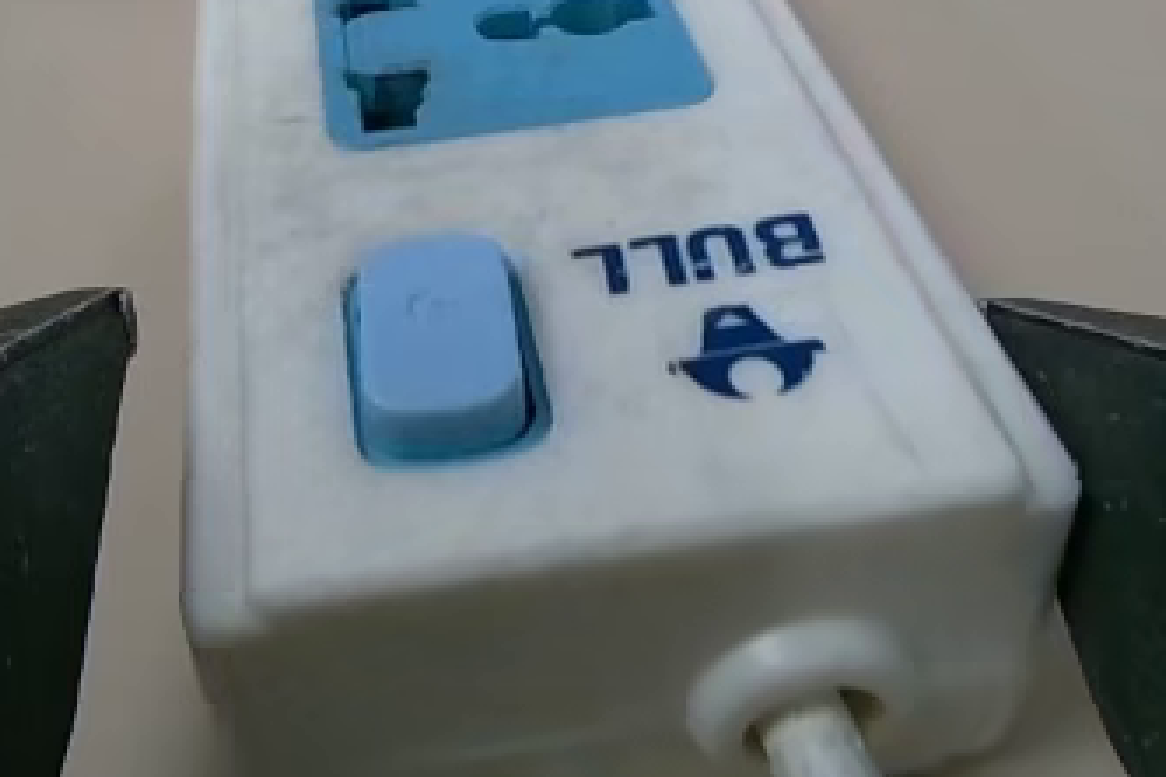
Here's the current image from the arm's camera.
Which item needs a wide doorway for the arm to carry it through, the blue switch or the power strip?

the power strip

In a smallest-to-largest lineup, would putting the power strip before the blue switch be a mistake?

yes

In the camera image, which way does the gripper travel when it goes straight from the power strip over to the blue switch: left or right?

left

Suppose the blue switch stays put and the power strip is blown toward it. Would the power strip drift to the right in the photo?

no

